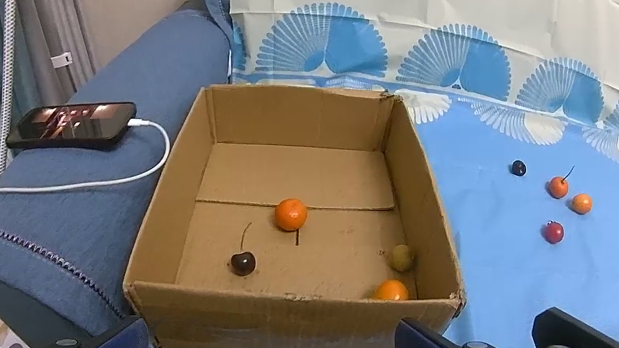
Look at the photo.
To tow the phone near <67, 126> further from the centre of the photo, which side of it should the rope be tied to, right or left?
left
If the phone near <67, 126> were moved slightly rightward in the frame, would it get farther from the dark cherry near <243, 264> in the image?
no
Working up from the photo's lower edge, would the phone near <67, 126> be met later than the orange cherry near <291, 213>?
yes
